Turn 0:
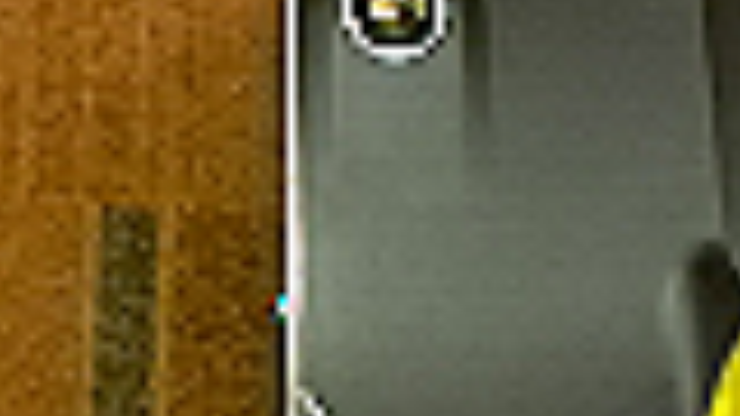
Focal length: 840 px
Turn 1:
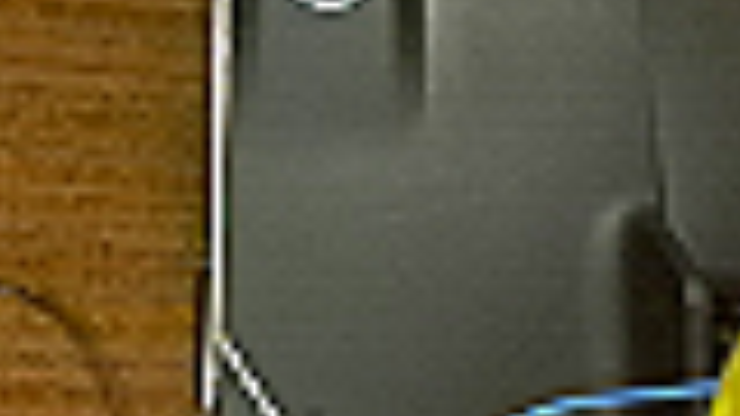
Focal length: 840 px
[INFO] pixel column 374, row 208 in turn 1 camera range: 43.4 centimetres
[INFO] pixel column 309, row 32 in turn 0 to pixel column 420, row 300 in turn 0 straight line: 15.1 centimetres
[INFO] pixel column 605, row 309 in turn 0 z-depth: 42.9 centimetres
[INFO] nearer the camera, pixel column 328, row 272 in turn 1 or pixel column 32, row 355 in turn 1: pixel column 328, row 272 in turn 1
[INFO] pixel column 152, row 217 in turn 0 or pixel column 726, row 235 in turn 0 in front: pixel column 726, row 235 in turn 0
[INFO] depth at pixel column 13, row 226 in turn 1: 55.2 centimetres
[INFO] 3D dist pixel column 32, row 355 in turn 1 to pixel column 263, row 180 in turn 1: 21.7 centimetres
